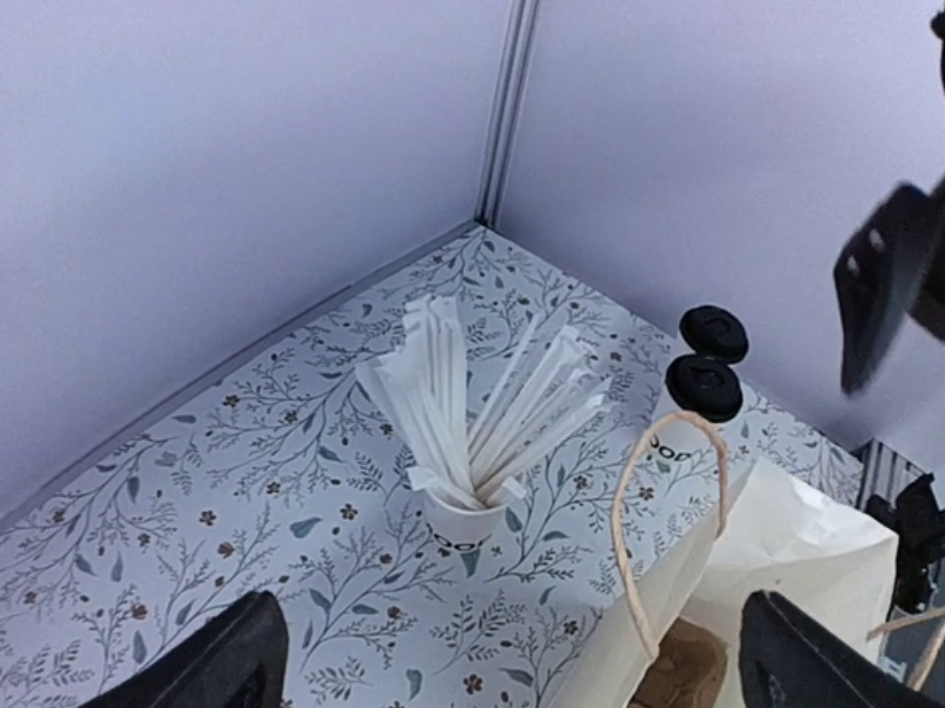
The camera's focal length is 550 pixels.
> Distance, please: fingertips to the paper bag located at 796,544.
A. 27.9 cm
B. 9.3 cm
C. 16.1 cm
A
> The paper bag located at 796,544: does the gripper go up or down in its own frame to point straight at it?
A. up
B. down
B
